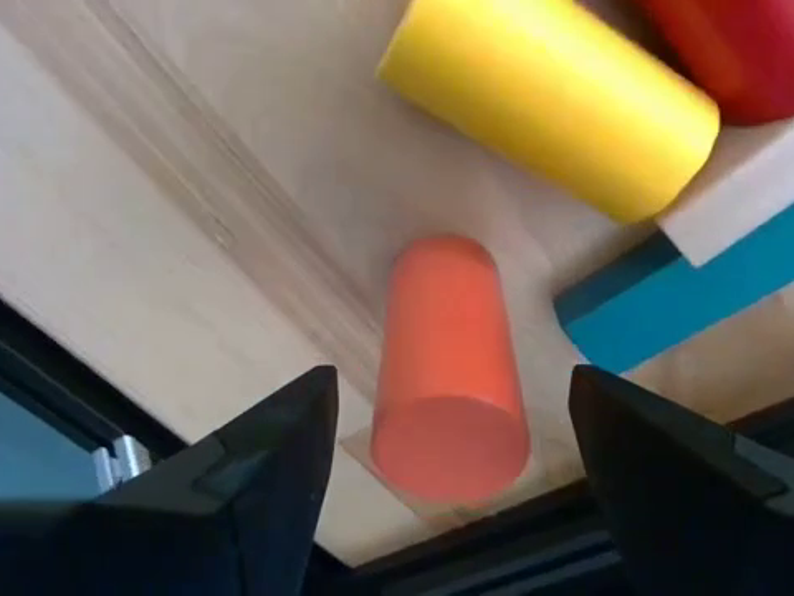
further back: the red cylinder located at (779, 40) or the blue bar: blue bar
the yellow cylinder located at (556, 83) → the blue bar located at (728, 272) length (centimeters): 6.6
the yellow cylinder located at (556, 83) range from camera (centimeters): 8.7
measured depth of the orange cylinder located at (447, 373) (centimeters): 9.4
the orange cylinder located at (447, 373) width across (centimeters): 2.6
